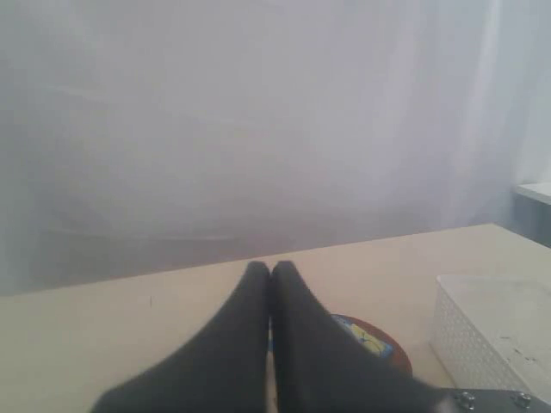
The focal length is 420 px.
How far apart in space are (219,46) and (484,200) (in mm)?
789

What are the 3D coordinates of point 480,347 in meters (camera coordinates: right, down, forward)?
(0.205, 0.159, 0.425)

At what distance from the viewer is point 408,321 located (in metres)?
0.621

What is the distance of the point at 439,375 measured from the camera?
508mm

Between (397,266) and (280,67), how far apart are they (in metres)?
0.425

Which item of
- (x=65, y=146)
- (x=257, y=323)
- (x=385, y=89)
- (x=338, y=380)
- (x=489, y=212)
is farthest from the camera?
(x=489, y=212)

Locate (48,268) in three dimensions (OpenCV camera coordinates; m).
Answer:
(-0.388, 0.140, 0.736)

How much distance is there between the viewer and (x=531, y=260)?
88.1 centimetres

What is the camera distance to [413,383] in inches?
2.33

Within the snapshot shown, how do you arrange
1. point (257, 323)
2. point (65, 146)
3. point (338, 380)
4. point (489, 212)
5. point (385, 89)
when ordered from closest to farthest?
point (338, 380)
point (257, 323)
point (65, 146)
point (385, 89)
point (489, 212)

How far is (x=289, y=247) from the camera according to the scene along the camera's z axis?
3.003 feet

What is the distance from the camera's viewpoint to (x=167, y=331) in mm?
576

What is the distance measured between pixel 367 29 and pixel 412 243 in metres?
0.448

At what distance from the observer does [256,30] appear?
715 mm

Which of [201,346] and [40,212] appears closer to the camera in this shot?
[201,346]

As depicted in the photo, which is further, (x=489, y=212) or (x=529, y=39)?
(x=489, y=212)

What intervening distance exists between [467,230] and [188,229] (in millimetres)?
659

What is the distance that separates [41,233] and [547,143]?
3.845ft

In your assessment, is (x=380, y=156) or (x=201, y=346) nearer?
(x=201, y=346)

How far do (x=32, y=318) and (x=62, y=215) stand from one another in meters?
0.189

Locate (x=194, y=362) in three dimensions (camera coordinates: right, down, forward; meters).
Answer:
(-0.012, 0.027, 0.067)

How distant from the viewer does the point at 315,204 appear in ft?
2.944

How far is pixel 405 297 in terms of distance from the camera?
690 millimetres
